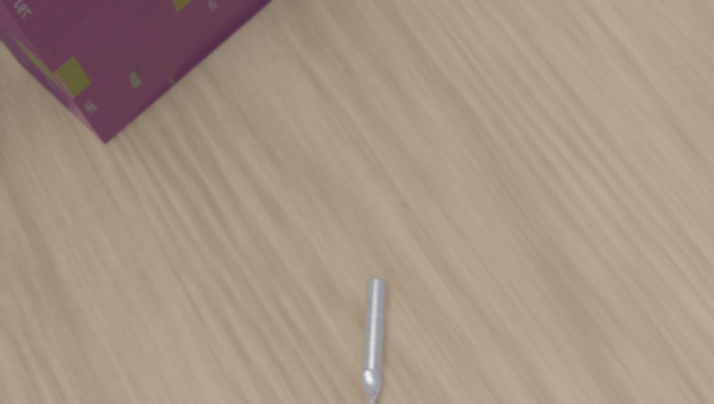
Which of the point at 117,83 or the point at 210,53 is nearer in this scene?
the point at 117,83

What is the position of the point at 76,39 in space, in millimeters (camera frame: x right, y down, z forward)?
(-97, -56, 257)

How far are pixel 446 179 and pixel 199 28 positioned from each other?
0.122 m

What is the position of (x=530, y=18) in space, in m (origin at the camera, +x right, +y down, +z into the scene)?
(0.080, -0.085, 0.342)

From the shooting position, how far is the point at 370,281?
29.1 centimetres

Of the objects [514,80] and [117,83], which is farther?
[514,80]

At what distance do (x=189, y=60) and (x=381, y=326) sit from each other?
5.58 inches

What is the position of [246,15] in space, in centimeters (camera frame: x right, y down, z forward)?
(-5.0, -8.4, 33.4)

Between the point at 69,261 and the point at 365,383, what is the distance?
5.06 inches

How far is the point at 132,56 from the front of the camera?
11.37 inches

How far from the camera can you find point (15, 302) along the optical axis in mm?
293

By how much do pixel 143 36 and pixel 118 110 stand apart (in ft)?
0.121

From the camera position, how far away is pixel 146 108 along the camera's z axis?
0.322 meters

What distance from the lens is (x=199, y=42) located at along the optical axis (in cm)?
31.9

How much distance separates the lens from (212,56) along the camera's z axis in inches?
13.10

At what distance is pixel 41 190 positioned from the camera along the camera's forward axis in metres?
0.309

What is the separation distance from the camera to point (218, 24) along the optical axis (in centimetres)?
32.1

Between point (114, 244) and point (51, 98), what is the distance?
0.247 ft

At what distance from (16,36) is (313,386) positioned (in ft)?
0.544

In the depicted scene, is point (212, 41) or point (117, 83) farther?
point (212, 41)

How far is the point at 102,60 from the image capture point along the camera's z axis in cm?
27.6
